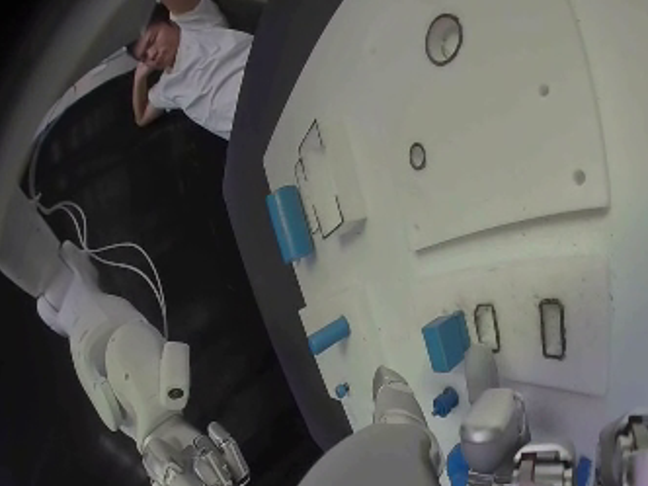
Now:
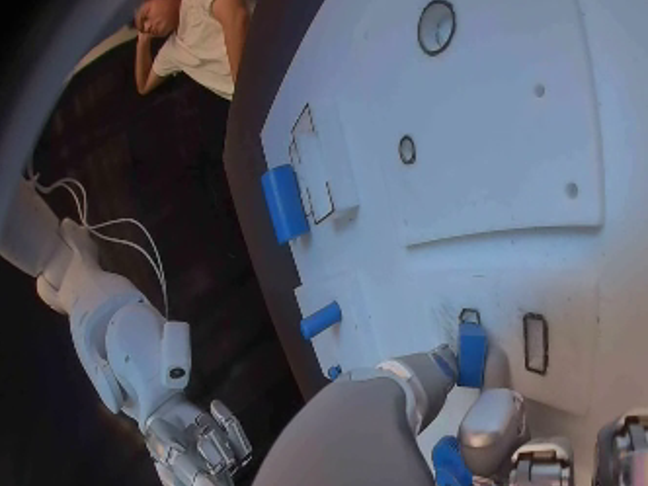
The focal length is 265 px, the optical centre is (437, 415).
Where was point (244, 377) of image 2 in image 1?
[245, 409]
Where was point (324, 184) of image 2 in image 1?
[333, 198]
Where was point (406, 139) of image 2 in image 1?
[417, 146]
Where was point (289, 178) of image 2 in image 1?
[294, 198]
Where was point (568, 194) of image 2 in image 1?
[576, 181]
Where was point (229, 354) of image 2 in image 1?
[229, 386]
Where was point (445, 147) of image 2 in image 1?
[456, 149]
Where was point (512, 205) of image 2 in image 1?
[523, 197]
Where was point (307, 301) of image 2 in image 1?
[313, 319]
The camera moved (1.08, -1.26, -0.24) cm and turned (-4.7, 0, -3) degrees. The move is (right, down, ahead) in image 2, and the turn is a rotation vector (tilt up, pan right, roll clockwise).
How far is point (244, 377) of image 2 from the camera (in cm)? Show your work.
In image 1: (245, 409)
Lens distortion: too large to triangulate
Estimated depth ≈ 96.2 cm
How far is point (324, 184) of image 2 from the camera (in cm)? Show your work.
In image 1: (333, 198)
Lens distortion: too large to triangulate
Estimated depth ≈ 14.5 cm
